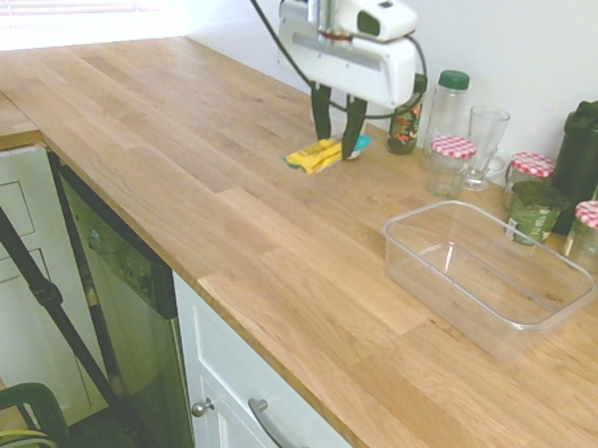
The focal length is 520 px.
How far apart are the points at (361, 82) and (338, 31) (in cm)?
6.4
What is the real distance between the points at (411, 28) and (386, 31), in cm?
4.2
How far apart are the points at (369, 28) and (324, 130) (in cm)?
17.3
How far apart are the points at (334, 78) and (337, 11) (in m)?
0.09
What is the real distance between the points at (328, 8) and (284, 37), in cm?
11.1
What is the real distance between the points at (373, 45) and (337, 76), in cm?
7.7
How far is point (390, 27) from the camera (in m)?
0.57
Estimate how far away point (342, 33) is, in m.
0.61
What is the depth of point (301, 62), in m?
0.68
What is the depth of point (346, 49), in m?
0.63
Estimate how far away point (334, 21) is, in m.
0.59
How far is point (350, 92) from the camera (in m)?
0.67
